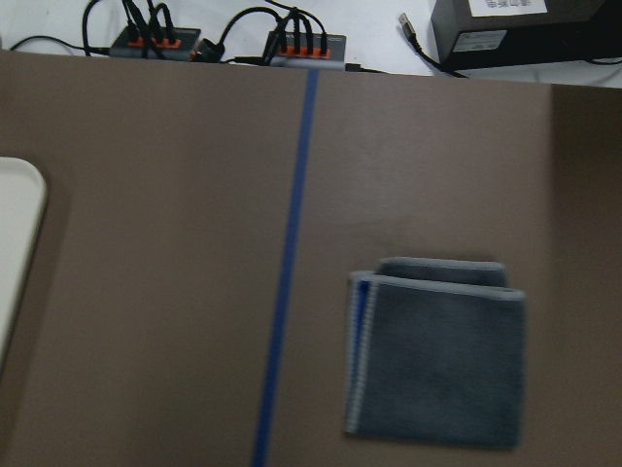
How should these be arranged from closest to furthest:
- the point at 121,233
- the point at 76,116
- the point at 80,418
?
the point at 80,418
the point at 121,233
the point at 76,116

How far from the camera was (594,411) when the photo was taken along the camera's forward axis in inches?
13.01

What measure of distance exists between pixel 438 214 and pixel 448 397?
0.14 metres

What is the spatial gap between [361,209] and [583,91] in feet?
0.76

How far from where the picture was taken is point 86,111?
0.40 meters

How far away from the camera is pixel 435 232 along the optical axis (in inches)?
14.52

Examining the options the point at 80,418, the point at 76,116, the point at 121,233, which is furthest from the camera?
the point at 76,116

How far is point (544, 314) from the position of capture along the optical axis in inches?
13.77

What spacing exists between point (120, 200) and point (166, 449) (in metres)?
0.20

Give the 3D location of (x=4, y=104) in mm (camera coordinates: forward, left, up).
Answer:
(406, 280, 116)

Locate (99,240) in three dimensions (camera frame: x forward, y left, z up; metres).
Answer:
(0.370, 0.175, -0.007)

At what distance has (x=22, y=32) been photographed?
21.63 inches

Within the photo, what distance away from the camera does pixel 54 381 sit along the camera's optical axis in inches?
13.41

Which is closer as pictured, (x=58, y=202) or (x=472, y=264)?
(x=472, y=264)

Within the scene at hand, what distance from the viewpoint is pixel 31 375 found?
0.34 metres

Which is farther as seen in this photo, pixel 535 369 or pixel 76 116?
pixel 76 116

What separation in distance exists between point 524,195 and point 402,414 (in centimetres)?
20.5

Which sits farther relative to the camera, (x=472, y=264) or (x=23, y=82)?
(x=23, y=82)

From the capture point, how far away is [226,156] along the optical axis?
1.277ft

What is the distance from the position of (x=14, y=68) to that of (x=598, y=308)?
1.800 ft

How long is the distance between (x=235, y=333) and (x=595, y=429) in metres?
0.28

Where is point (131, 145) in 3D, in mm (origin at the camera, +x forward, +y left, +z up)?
(393, 158, 76)

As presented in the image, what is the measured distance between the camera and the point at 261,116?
15.73 inches
